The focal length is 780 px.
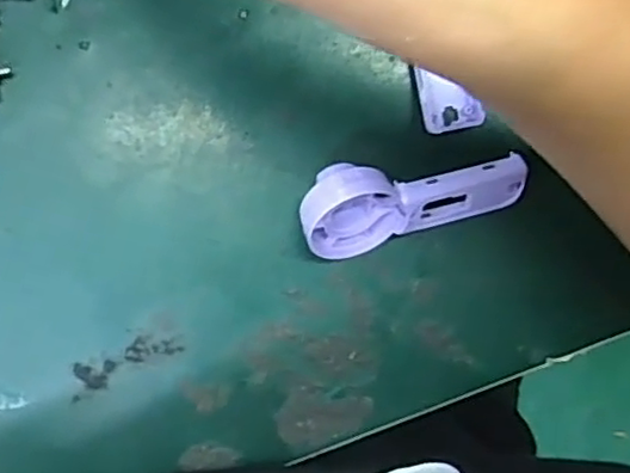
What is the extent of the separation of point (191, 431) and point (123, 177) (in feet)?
0.356

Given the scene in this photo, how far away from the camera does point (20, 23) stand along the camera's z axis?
0.308 m

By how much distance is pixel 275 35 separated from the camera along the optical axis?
1.054 ft

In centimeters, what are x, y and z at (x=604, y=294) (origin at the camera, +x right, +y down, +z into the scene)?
(12.7, 2.5, 34.1)

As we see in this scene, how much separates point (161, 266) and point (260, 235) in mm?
42

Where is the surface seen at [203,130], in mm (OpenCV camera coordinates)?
(-46, -43, 323)

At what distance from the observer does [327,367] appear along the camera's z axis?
0.332m

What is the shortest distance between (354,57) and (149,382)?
0.520 ft

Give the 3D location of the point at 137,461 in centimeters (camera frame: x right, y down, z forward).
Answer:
(-7.3, 9.3, 32.4)

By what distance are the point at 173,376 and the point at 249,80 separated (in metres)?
0.126

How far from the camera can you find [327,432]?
334 mm

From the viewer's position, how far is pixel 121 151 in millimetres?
320

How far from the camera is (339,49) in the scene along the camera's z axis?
0.325 metres

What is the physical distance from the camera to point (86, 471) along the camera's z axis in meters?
0.322

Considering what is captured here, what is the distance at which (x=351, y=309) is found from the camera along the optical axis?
331mm

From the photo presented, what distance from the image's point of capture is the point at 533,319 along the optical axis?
0.344 m

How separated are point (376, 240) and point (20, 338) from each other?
0.148 m

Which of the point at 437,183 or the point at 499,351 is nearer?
the point at 437,183

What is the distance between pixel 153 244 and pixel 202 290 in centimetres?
2.7
